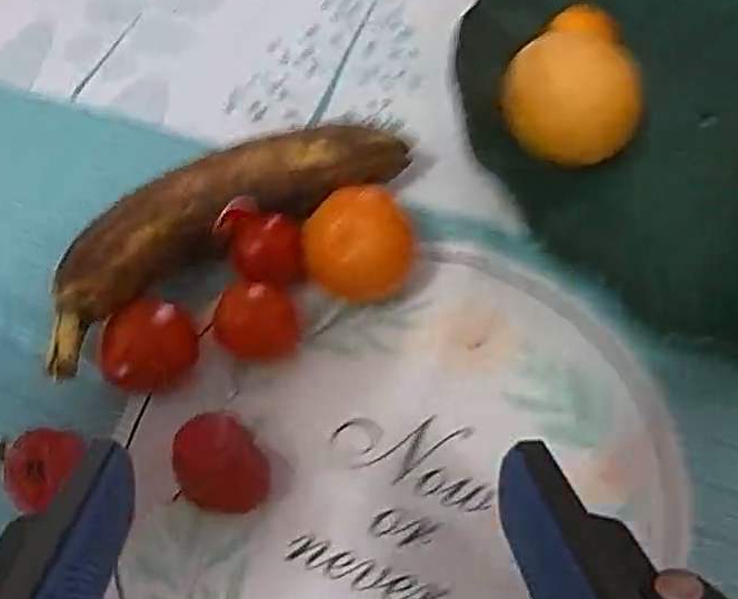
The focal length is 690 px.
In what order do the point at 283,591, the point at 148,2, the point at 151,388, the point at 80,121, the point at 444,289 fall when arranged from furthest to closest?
the point at 148,2, the point at 80,121, the point at 444,289, the point at 151,388, the point at 283,591

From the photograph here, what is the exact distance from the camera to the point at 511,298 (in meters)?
0.25

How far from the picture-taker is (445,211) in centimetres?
26.7

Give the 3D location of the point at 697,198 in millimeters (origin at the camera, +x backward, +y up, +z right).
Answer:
(-257, 40, 137)

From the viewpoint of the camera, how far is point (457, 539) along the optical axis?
21.1 cm

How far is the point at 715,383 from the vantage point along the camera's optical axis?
0.23 meters

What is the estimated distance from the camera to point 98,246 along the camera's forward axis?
22.5 centimetres

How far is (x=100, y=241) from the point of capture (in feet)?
0.74

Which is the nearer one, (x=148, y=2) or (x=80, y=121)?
(x=80, y=121)

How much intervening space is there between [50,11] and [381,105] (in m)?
0.22

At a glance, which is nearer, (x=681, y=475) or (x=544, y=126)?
(x=681, y=475)

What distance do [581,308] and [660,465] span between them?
0.213 ft

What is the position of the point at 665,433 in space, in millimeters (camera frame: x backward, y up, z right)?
(-222, -48, 105)

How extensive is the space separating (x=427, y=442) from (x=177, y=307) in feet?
0.32

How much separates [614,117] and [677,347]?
0.09 meters

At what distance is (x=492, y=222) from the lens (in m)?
0.26

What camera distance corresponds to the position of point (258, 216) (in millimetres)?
243

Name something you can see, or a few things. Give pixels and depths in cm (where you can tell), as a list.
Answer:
- small orange [584,22]
- dark green scalloped plate [681,287]: 23.8 cm
- large yellow citrus [572,98]: 23.2 cm
